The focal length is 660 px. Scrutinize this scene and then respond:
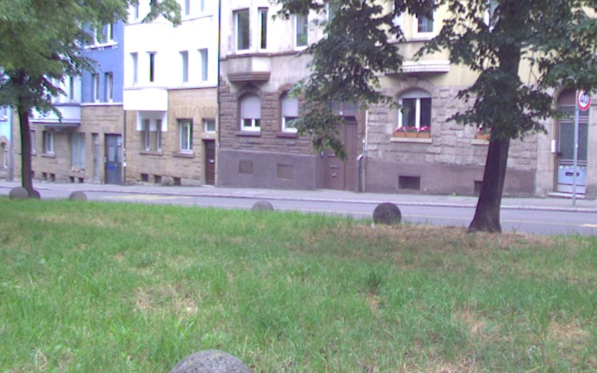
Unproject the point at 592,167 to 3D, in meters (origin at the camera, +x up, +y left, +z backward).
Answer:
(0.50, -7.91, -17.14)

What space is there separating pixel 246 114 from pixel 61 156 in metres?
16.9

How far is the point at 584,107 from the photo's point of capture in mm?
17222

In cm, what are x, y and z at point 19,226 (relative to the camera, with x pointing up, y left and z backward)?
(-42, 306, -767)

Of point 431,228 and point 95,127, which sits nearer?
point 431,228

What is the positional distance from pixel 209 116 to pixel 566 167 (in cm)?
1664

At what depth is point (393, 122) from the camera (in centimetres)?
2209

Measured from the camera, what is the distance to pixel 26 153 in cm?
4427

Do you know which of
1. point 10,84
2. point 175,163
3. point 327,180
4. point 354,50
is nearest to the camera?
point 354,50

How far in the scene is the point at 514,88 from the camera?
7297 mm

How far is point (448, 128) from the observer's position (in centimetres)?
2054

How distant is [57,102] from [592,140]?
104 feet

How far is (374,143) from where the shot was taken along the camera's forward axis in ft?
74.9

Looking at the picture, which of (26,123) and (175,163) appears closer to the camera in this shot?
(175,163)

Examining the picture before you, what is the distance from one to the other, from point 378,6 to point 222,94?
21.6 meters

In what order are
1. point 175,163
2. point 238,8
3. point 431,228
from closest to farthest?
point 431,228
point 238,8
point 175,163

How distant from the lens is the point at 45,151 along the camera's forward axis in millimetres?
42221

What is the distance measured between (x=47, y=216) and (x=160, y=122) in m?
24.6

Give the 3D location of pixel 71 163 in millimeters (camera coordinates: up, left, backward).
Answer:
(1363, 12995, -39712)

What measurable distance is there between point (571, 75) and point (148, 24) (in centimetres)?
2259

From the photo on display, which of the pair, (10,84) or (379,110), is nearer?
(10,84)

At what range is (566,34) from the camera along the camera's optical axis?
6.69m

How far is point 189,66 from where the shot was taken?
31.6 m
